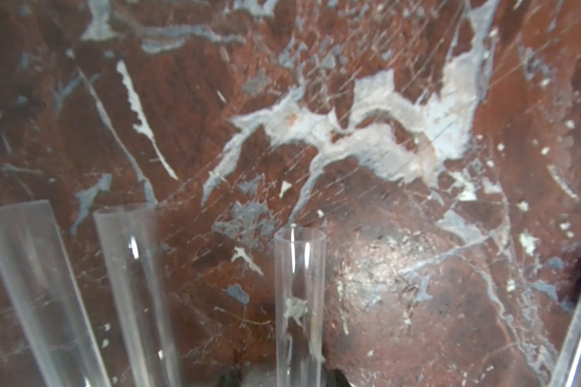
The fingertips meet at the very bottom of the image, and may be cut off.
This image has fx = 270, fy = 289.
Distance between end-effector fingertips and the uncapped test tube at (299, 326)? around 20 millimeters
